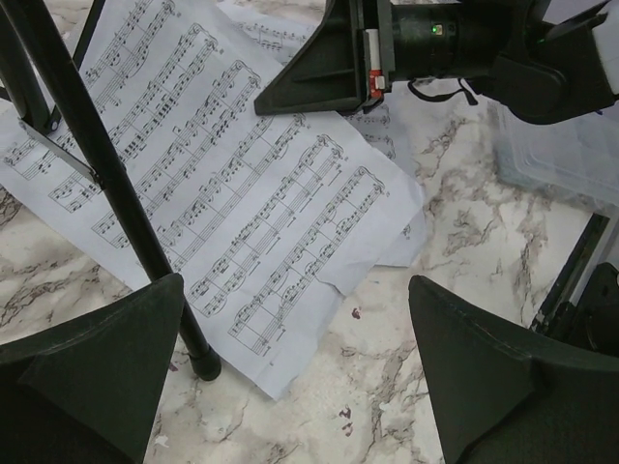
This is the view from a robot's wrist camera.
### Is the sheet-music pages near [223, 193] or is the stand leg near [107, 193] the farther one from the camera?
The sheet-music pages.

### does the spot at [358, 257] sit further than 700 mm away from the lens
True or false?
False.

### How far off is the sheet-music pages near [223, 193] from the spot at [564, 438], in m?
Roughly 0.277 m.

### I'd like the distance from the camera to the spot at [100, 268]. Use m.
Roughly 0.272 m.

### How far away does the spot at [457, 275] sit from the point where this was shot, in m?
Roughly 0.380 m.

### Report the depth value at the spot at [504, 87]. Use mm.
Roughly 281 mm.

